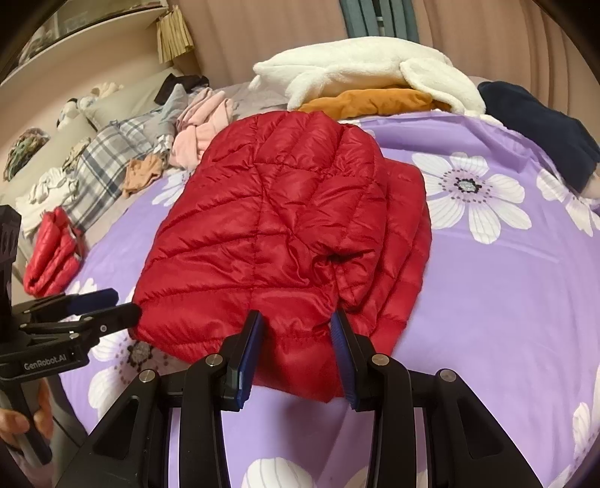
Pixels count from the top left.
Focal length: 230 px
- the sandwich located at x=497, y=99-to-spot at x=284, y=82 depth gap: not in this picture
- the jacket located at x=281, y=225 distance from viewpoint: 144 millimeters
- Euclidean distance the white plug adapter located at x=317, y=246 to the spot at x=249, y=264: not found
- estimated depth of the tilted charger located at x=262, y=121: not in frame
